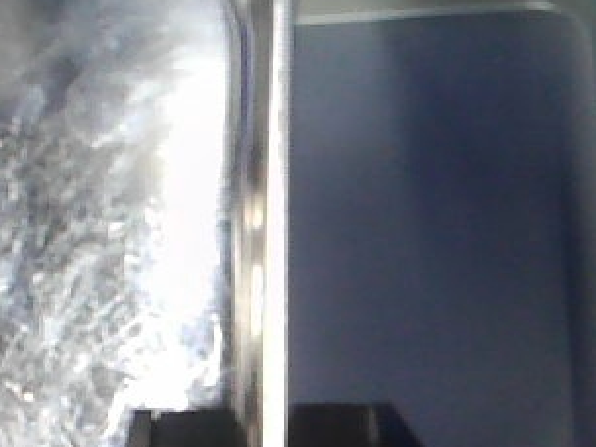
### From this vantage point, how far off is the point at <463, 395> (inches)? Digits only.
12.3

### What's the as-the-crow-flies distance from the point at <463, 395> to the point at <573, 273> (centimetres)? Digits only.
5.9

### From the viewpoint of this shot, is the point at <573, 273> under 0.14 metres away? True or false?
false

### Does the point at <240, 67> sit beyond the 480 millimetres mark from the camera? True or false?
false

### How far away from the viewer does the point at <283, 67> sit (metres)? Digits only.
0.188

